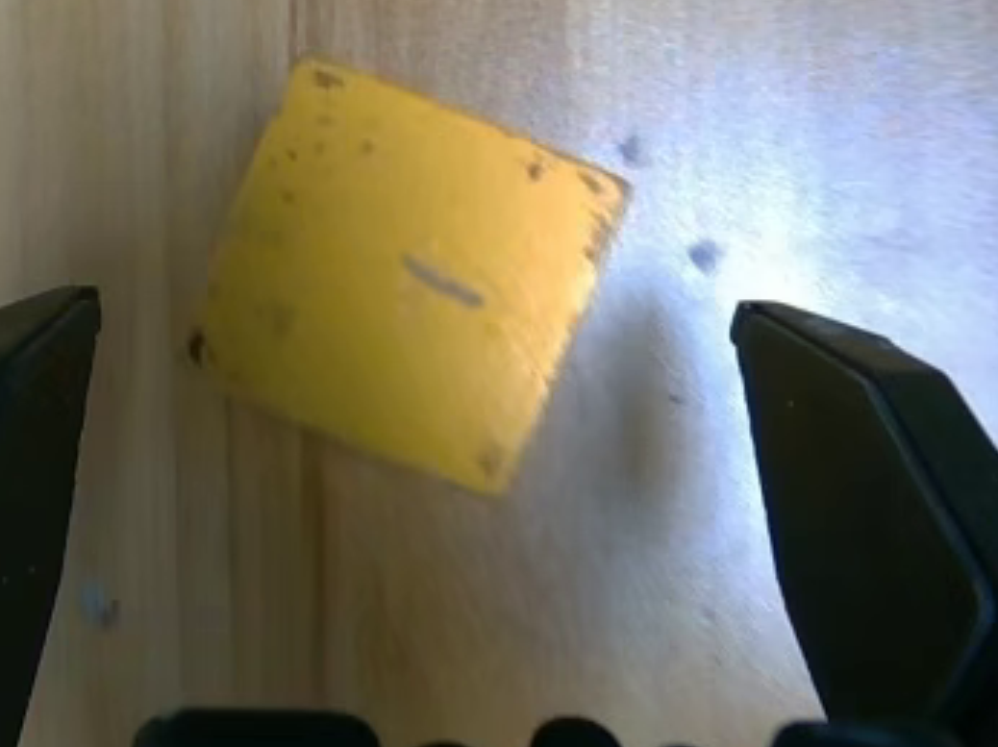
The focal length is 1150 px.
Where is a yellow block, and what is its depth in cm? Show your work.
Pixel: (408, 261)
Edge pixels: (235, 210), (567, 343)
Apparent size = √((567 - 235)² + (343 - 210)²) = 358 px
Real size ≈ 4.0 cm
Distance from the camera = focal length · real size / apparent size = 1150 · 4.0 / 358 = 12.8 cm
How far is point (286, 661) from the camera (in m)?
0.165
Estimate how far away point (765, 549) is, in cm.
15.7
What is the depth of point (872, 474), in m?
0.095
